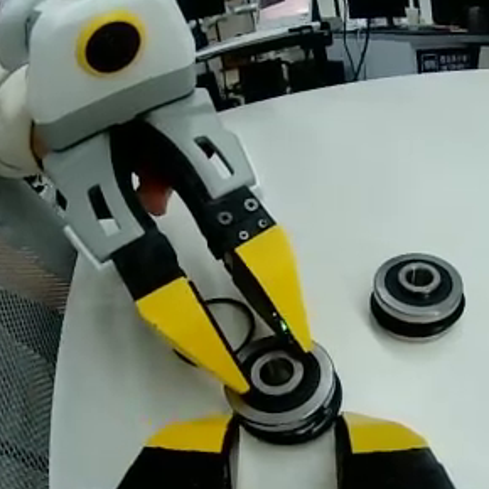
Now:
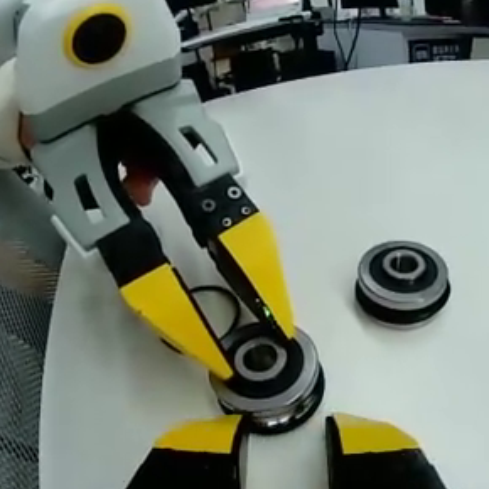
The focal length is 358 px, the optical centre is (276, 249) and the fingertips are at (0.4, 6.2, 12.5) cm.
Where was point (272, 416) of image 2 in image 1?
[290, 429]
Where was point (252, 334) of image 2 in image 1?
[268, 348]
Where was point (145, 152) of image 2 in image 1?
[160, 162]
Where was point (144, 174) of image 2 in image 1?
[158, 184]
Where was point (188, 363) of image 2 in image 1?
[202, 376]
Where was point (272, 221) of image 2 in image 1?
[289, 234]
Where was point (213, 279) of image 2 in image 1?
[228, 291]
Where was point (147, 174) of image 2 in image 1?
[161, 184]
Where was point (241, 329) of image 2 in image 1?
[257, 342]
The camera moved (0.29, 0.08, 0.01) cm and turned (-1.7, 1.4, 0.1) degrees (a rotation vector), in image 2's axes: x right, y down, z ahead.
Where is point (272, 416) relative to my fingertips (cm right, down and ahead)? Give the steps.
Same point in image 1: (290, 429)
Lens distortion: too large to triangulate
Estimated depth ~ 11.4 cm
Right of the camera ~ -0.1 cm
Down from the camera ~ 5.7 cm
Offset = (right, down, depth) - fingertips = (-0.1, 5.7, 11.4) - (0.4, 6.2, 12.5) = (-0.5, -0.5, -1.1) cm
Would closing now pinch that exact spot? yes
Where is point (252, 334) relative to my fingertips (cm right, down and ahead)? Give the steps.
Same point in image 1: (268, 348)
Lens distortion: small
Without the rotation = (268, 348) rotated by (1.7, -1.4, -0.1) degrees = (259, 337)
Shift in x = 259 - 252 = 7 px, too small to triangulate
Estimated depth ~ 13.4 cm
Right of the camera = (x - centre x) * depth / focal length = (252 - 276) * 13.4 / 358 = -0.9 cm
Down from the camera = (y - centre y) * depth / focal length = (334 - 249) * 13.4 / 358 = 3.2 cm
Offset = (right, down, depth) - fingertips = (-0.9, 3.2, 13.4) - (0.4, 6.2, 12.5) = (-1.3, -3.0, 0.9) cm
Would closing now pinch that exact spot? no
